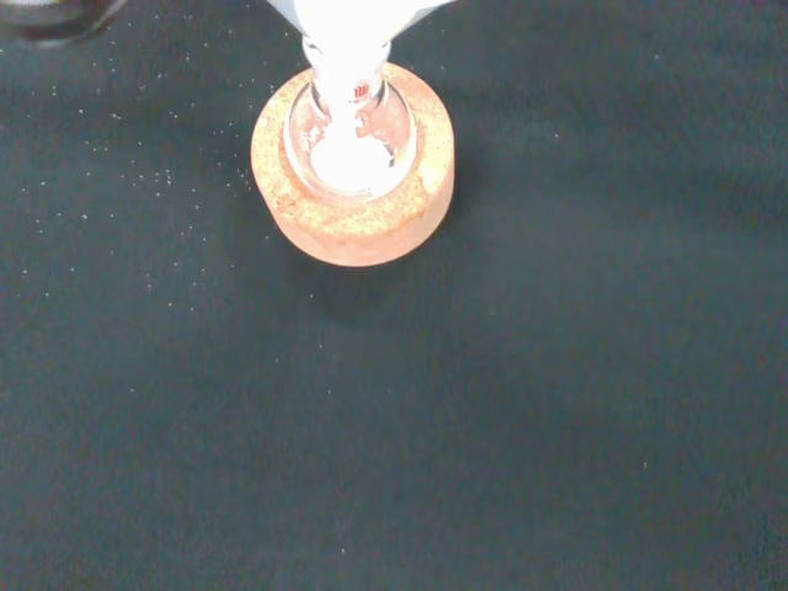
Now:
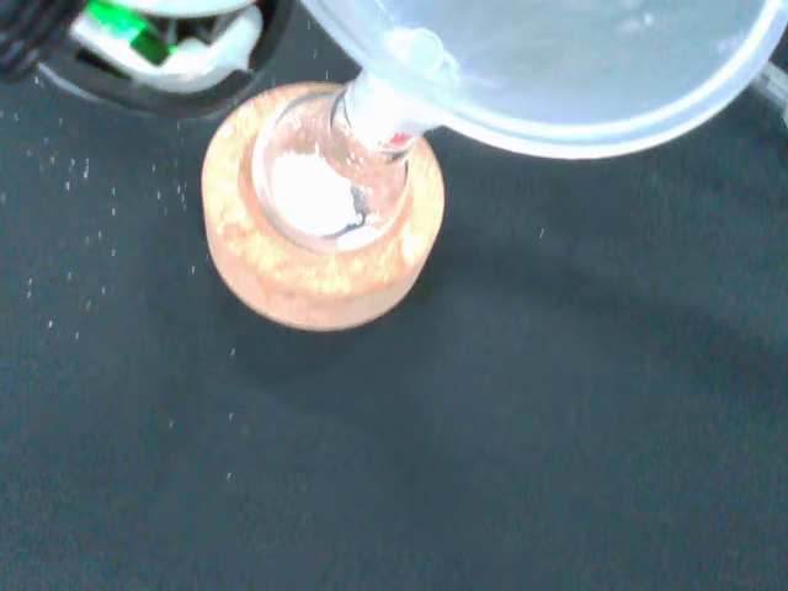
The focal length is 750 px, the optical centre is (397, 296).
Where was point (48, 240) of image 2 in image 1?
[154, 241]
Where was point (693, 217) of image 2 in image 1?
[701, 83]
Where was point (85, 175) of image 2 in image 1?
[169, 183]
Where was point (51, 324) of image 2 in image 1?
[170, 305]
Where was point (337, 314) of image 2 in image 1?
[385, 248]
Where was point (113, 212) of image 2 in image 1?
[197, 208]
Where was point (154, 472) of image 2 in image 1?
[271, 400]
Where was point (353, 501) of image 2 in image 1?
[430, 395]
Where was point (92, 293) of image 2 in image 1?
[196, 275]
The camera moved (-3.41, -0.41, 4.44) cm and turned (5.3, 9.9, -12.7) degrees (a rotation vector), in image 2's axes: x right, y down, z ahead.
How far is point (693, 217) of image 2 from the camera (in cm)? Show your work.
In image 1: (701, 83)
Lens distortion: small
Corrected for the turn = (701, 83) rotated by (-5.3, -9.9, 12.7) degrees = (584, 218)
Shift in x = 584 - 693 = -109 px
Pixels from centre = 584 - 397 = 187 px
Depth = (focal length * move right - pixels from centre * move ahead) / shift = (750 * (-3.41) - 187 * 4.44) / (-109) = (-2557.5 - 830.28) / (-109) = -3387.78 / (-109) = 31.1 cm
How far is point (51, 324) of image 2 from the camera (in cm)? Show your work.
In image 1: (170, 305)
Lens distortion: small
Corrected for the turn = (170, 305) rotated by (-5.3, -9.9, 12.7) degrees = (15, 308)
Shift in x = 15 - 51 = -36 px
Pixels from centre = 15 - 397 = -382 px
Depth = (focal length * move right - pixels from centre * move ahead) / shift = (750 * (-3.41) - (-382) * 4.44) / (-36) = (-2557.5 - (-1696.08)) / (-36) = -861.42 / (-36) = 23.9 cm
